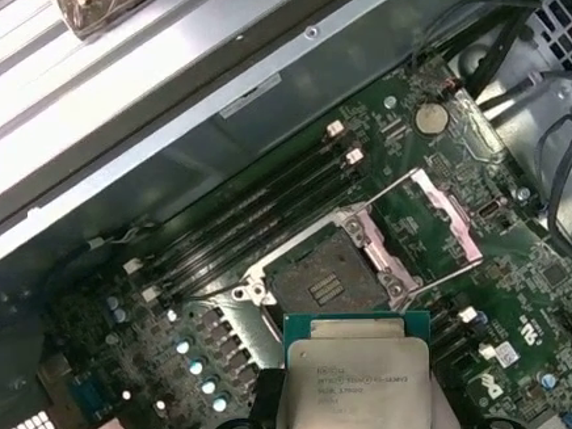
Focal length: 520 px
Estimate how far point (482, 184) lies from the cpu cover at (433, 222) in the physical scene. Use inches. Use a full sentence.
The cpu cover at (433, 222) and point (482, 184) sit about 1.5 inches from each other.
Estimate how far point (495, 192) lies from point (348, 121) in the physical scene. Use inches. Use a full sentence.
Point (348, 121) and point (495, 192) sit about 4.0 inches from each other.
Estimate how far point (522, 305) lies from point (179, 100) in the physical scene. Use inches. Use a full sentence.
Point (179, 100) and point (522, 305) sit about 9.5 inches from each other.
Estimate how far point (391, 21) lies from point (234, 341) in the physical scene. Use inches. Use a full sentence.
Point (234, 341) and point (391, 21) sit about 8.1 inches from each other.
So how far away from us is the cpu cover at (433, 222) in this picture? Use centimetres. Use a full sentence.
The distance from the camera to the cpu cover at (433, 222) is 31.8 centimetres.
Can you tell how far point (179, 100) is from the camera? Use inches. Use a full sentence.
In camera coordinates, point (179, 100) has a depth of 7.2 inches.
